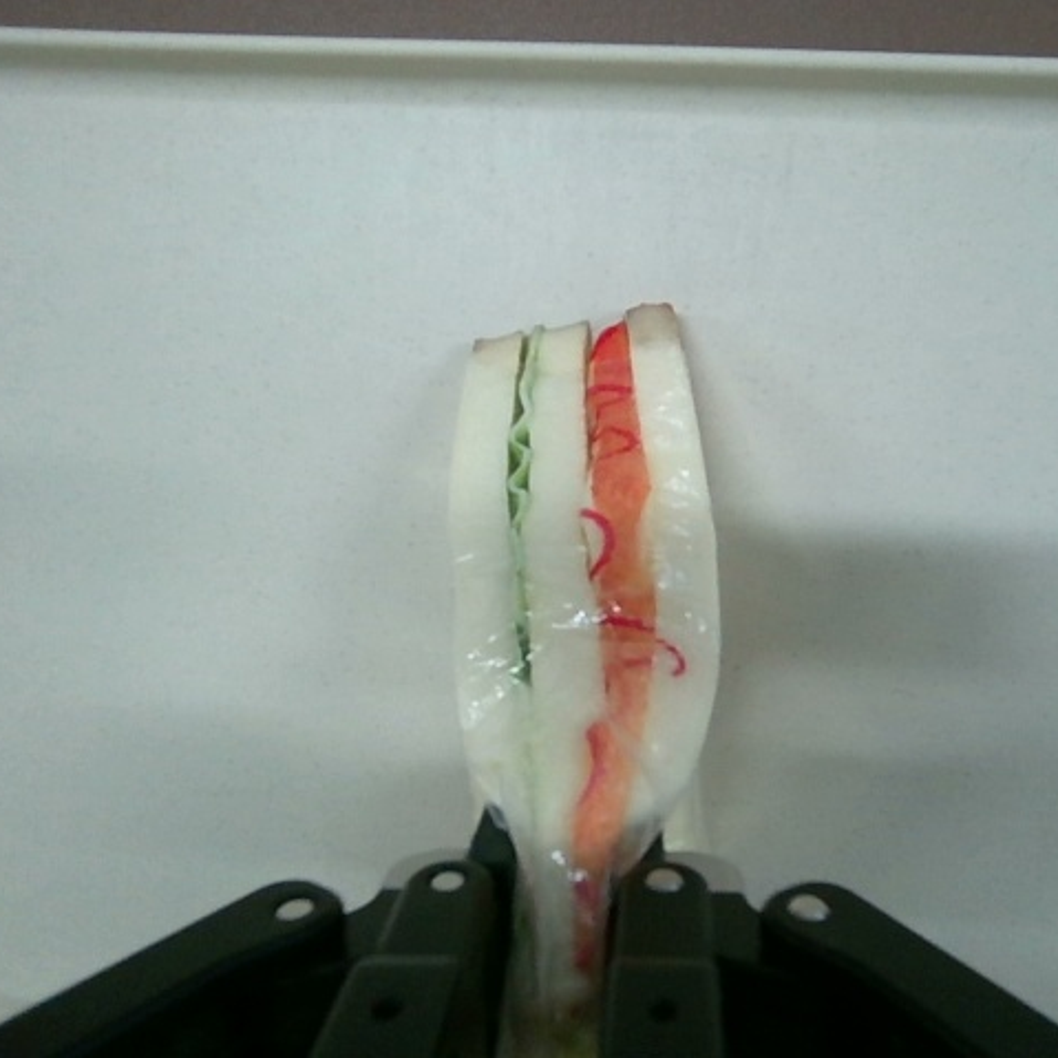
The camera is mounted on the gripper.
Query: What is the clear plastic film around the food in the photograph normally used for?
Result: It is normally used to keep food fresh, clean and protected.
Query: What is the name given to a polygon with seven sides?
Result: A heptagon
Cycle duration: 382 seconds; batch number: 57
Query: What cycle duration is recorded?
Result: 382 seconds
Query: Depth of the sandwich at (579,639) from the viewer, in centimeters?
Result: 14.3cm.
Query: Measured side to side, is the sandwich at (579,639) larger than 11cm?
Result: No.
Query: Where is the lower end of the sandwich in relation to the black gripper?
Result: The lower end of the sandwich is between the jaws of the black gripper.
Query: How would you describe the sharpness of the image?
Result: The image is somewhat soft and lacks fine detail.
